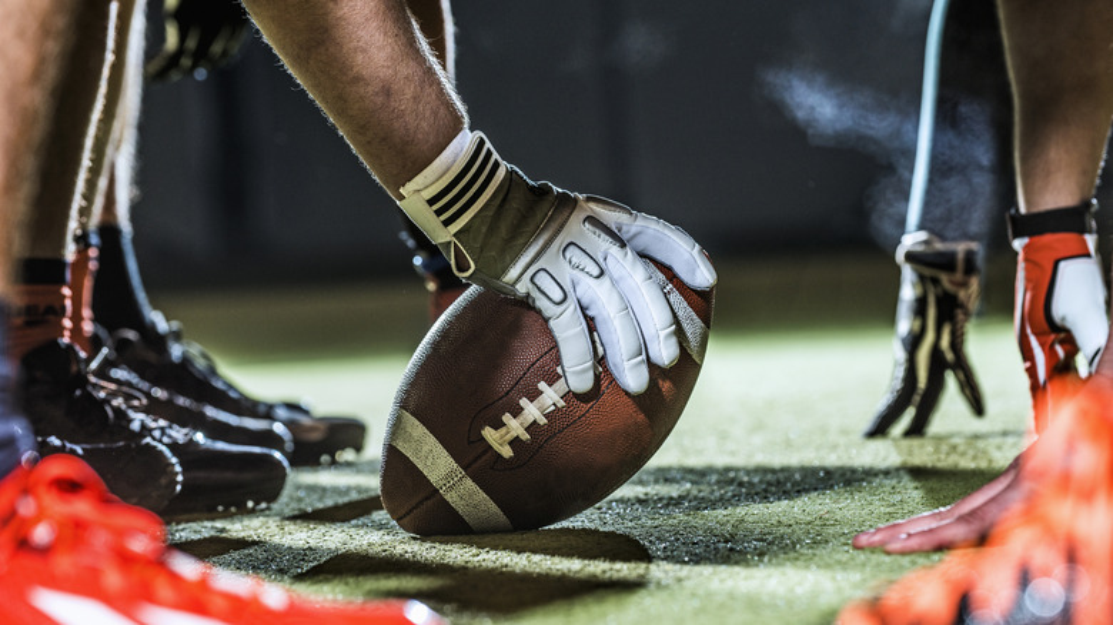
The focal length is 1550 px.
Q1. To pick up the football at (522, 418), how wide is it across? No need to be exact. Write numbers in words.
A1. Eighteen centimetres.

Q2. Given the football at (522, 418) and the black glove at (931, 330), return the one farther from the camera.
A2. The black glove.

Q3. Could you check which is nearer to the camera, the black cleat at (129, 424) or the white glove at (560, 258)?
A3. The white glove.

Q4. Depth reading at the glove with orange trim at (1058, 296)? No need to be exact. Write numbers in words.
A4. One hundred twenty-six centimetres.

